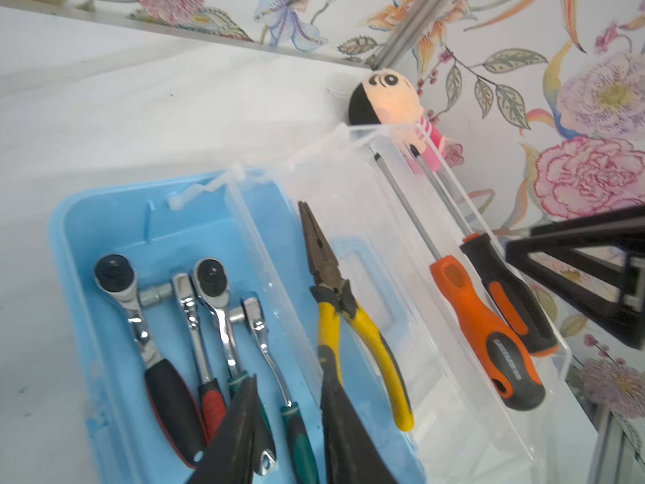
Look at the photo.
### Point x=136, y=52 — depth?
292 millimeters.

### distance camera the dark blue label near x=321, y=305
The camera can't see the dark blue label from here.

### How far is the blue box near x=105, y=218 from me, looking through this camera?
It's roughly 168 millimeters from the lens.

